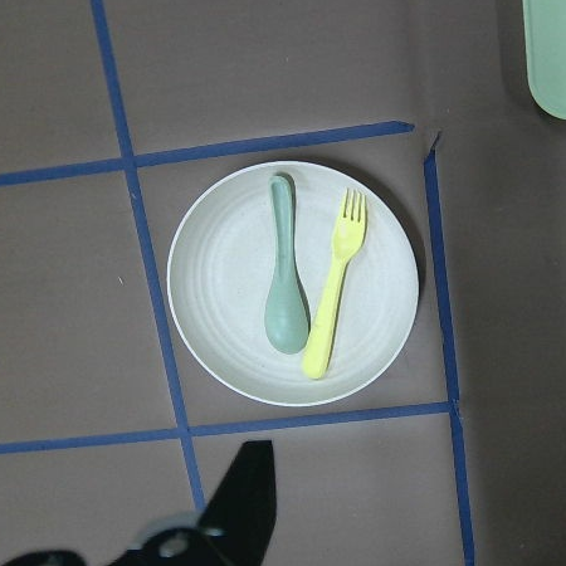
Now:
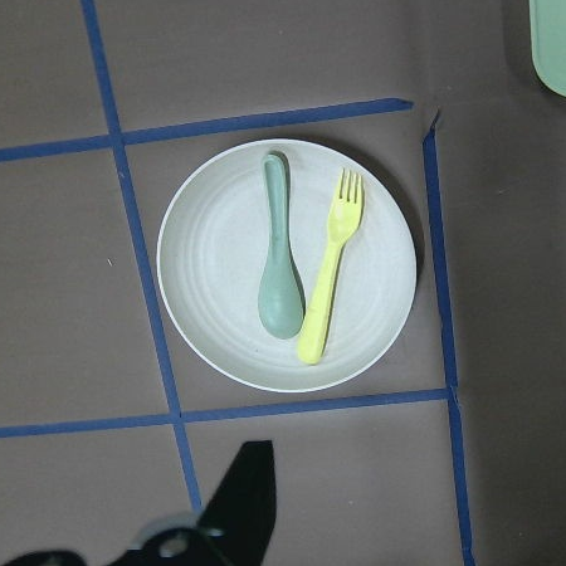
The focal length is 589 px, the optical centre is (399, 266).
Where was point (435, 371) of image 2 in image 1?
[437, 385]
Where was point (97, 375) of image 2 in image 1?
[107, 391]
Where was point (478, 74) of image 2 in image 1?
[477, 98]
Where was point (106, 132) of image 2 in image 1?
[119, 155]
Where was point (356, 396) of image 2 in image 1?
[359, 410]
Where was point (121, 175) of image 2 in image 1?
[132, 196]
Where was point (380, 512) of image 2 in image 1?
[384, 524]
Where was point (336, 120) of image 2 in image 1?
[340, 142]
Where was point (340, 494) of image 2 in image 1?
[345, 507]
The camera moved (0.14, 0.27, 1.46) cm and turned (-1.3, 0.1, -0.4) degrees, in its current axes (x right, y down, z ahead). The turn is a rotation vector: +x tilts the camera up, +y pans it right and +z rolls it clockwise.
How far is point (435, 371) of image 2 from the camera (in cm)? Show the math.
Same point in image 1: (437, 385)
Lens distortion: small
Without the rotation = (437, 385) rotated by (1.3, -0.1, 0.4) degrees = (435, 371)
Parallax in x = 435 - 435 = 0 px, too small to triangulate
Depth ≈ 49.9 cm
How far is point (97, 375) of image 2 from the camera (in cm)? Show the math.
Same point in image 1: (107, 391)
Lens distortion: small
Without the rotation = (107, 391) rotated by (1.3, -0.1, 0.4) degrees = (106, 375)
Parallax in x = 106 - 97 = 9 px, too small to triangulate
Depth ≈ 51.2 cm
